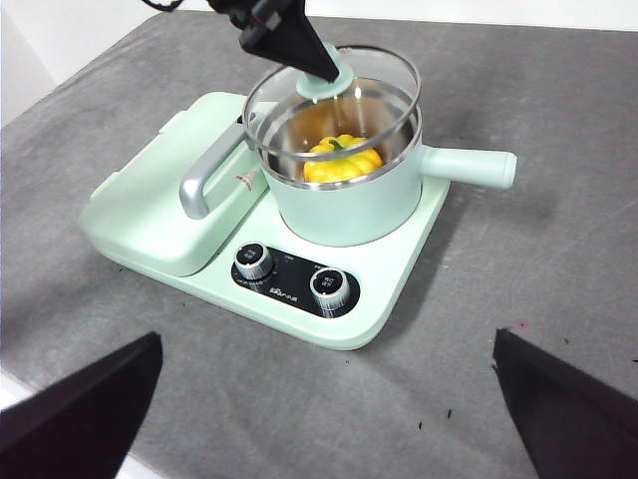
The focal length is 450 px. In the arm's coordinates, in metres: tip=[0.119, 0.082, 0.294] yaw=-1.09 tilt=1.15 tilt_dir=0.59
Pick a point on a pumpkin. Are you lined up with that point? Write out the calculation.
Pumpkin: pixel (342, 163)
Where the gripper would land if lowered vertically: below the picture
Error right in the picture ≈ -0.018 m
Error up in the picture ≈ 0.253 m
Picture right, in the arm's axes = (cos(yaw), sin(yaw)) = (cos(-1.09), sin(-1.09)) = (0.462, -0.887)
Picture up, in the arm's axes = (-sin(yaw), cos(yaw)) = (0.887, 0.462)
Move = error right × picture right + error up × picture up = -0.018 × (0.462, -0.887) + 0.253 × (0.887, 0.462) = (0.216, 0.133) m
New position = tip + move = (0.119, 0.082) + (0.216, 0.133) = (0.335, 0.215) m
Distance to move = √(0.216² + 0.133²) = 0.254 m
Lined up (within 0.02 m)? 0.254 ≥ 0.02, so no
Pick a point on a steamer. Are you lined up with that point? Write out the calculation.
Steamer: pixel (350, 205)
Where the gripper would land if lowered vertically: below the picture
Error right in the picture ≈ -0.018 m
Error up in the picture ≈ 0.230 m
Picture right, in the arm's axes = (cos(yaw), sin(yaw)) = (cos(-1.09), sin(-1.09)) = (0.462, -0.887)
Picture up, in the arm's axes = (-sin(yaw), cos(yaw)) = (0.887, 0.462)
Move = error right × picture right + error up × picture up = -0.018 × (0.462, -0.887) + 0.230 × (0.887, 0.462) = (0.196, 0.122) m
New position = tip + move = (0.119, 0.082) + (0.196, 0.122) = (0.315, 0.204) m
Distance to move = √(0.196² + 0.122²) = 0.231 m
Lined up (within 0.02 m)? 0.231 ≥ 0.02, so no
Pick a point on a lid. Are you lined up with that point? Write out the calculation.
Lid: pixel (337, 91)
Where the gripper would land if lowered vertically: below the picture
Error right in the picture ≈ -0.013 m
Error up in the picture ≈ 0.310 m
Picture right, in the arm's axes = (cos(yaw), sin(yaw)) = (cos(-1.09), sin(-1.09)) = (0.462, -0.887)
Picture up, in the arm's axes = (-sin(yaw), cos(yaw)) = (0.887, 0.462)
Move = error right × picture right + error up × picture up = -0.013 × (0.462, -0.887) + 0.310 × (0.887, 0.462) = (0.269, 0.155) m
New position = tip + move = (0.119, 0.082) + (0.269, 0.155) = (0.388, 0.237) m
Distance to move = √(0.269² + 0.155²) = 0.310 m
Lined up (within 0.02 m)? 0.310 ≥ 0.02, so no
